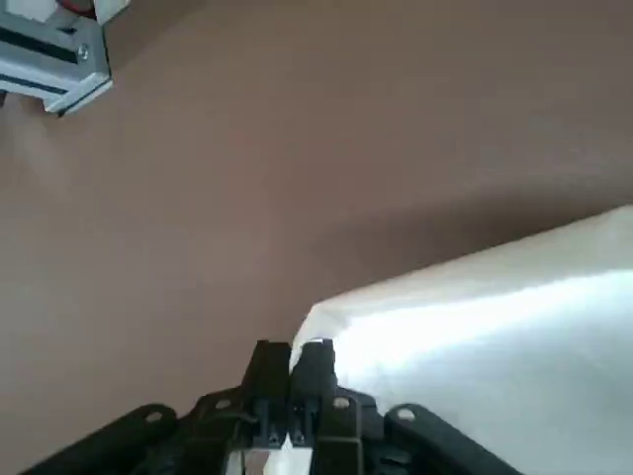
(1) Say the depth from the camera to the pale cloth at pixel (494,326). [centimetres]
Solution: 15.9 cm
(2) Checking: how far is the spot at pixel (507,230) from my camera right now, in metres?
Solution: 0.153 m
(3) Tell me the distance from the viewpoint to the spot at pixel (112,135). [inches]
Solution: 11.1 in
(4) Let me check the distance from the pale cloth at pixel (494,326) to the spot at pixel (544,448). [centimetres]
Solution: 5.4 cm
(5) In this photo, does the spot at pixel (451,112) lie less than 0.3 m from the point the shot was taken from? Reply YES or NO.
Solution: YES
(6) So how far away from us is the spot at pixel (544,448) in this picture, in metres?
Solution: 0.157 m
